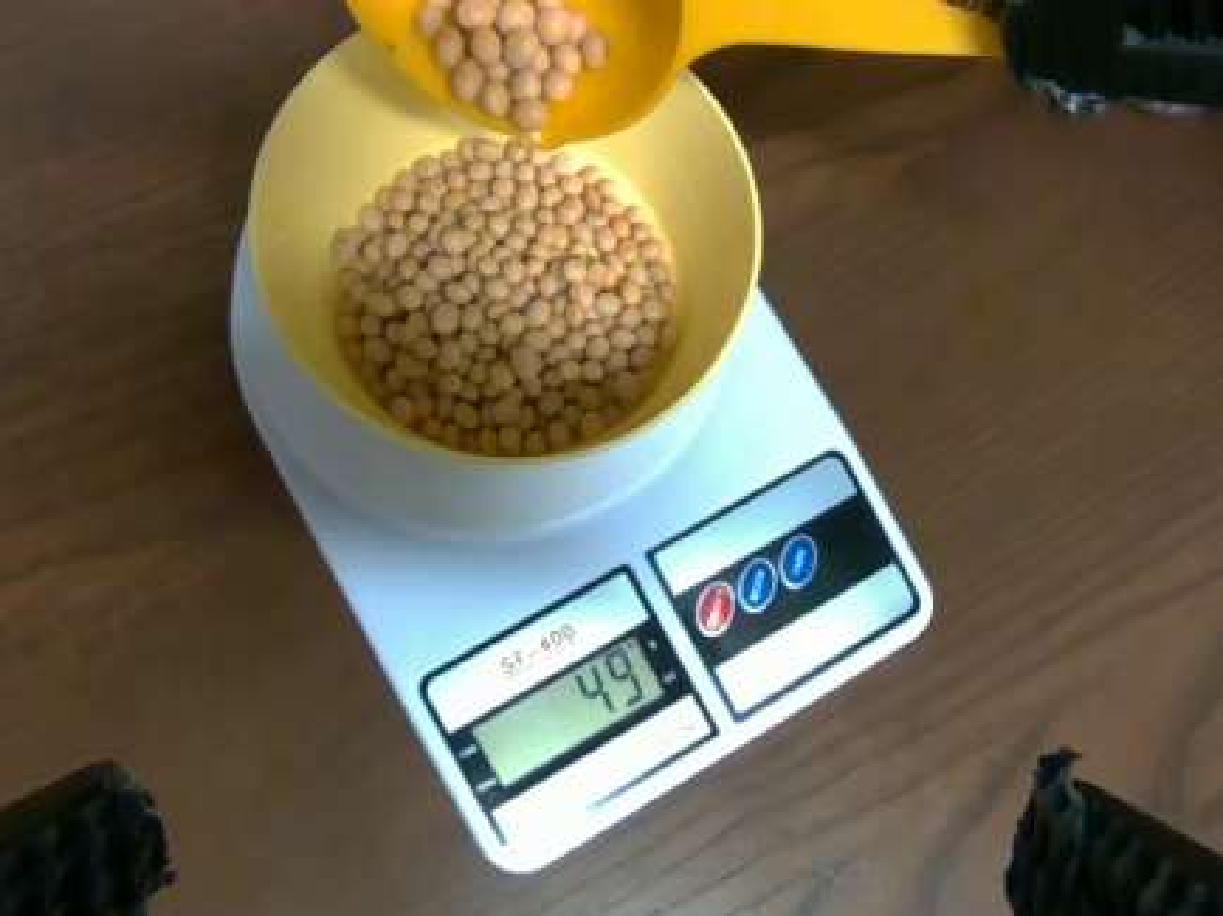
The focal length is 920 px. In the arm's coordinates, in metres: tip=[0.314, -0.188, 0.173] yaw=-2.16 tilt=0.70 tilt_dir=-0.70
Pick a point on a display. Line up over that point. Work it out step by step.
Display: pixel (587, 686)
Spot straight below the gripper: (530, 770)
Offset right in the image ≈ 0.016 m
Offset up in the image ≈ 0.023 m
Image right, in the arm's axes = (cos(yaw), sin(yaw)) = (cos(-2.16), sin(-2.16)) = (-0.556, -0.831)
Image up, in the arm's axes = (-sin(yaw), cos(yaw)) = (0.831, -0.556)
Move = offset right * image right + offset up * image up = 0.016 * (-0.556, -0.831) + 0.023 * (0.831, -0.556) = (0.010, -0.026) m
Goal = tip + move = (0.314, -0.188) + (0.010, -0.026) = (0.324, -0.214) m
Length of the move = sqrt(0.010^2 + (-0.026)^2) = 0.028 m
Lined up already (within 0.02 m)? 0.028 >= 0.02, so no
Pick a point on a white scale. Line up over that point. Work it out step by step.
White scale: pixel (815, 565)
Spot straight below the gripper: (530, 770)
Offset right in the image ≈ 0.081 m
Offset up in the image ≈ 0.058 m
Image right, in the arm's axes = (cos(yaw), sin(yaw)) = (cos(-2.16), sin(-2.16)) = (-0.556, -0.831)
Image up, in the arm's axes = (-sin(yaw), cos(yaw)) = (0.831, -0.556)
Move = offset right * image right + offset up * image up = 0.081 * (-0.556, -0.831) + 0.058 * (0.831, -0.556) = (0.003, -0.100) m
Goal = tip + move = (0.314, -0.188) + (0.003, -0.100) = (0.317, -0.288) m
Length of the move = sqrt(0.003^2 + (-0.100)^2) = 0.100 m
Lined up already (within 0.02 m)? 0.100 >= 0.02, so no
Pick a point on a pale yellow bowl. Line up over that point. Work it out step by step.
Pale yellow bowl: pixel (294, 170)
Spot straight below the gripper: (530, 770)
Offset right in the image ≈ -0.061 m
Offset up in the image ≈ 0.138 m
Image right, in the arm's axes = (cos(yaw), sin(yaw)) = (cos(-2.16), sin(-2.16)) = (-0.556, -0.831)
Image up, in the arm's axes = (-sin(yaw), cos(yaw)) = (0.831, -0.556)
Move = offset right * image right + offset up * image up = -0.061 * (-0.556, -0.831) + 0.138 * (0.831, -0.556) = (0.149, -0.026) m
Goal = tip + move = (0.314, -0.188) + (0.149, -0.026) = (0.463, -0.214) m
Length of the move = sqrt(0.149^2 + (-0.026)^2) = 0.151 m
Lined up already (within 0.02 m)? 0.151 >= 0.02, so no
